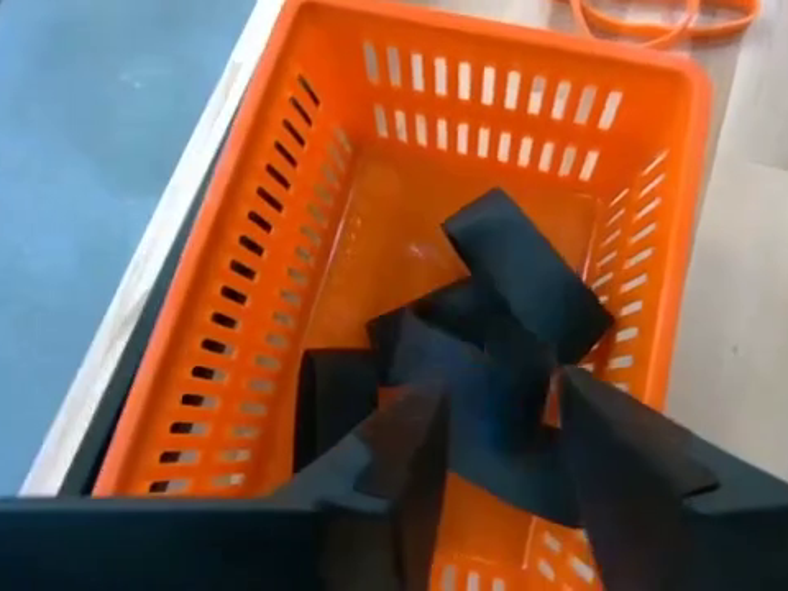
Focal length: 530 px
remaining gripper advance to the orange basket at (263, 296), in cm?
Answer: It's 4.1 centimeters.
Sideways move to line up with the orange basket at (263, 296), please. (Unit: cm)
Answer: For the orange basket at (263, 296): 6.5 centimeters left.
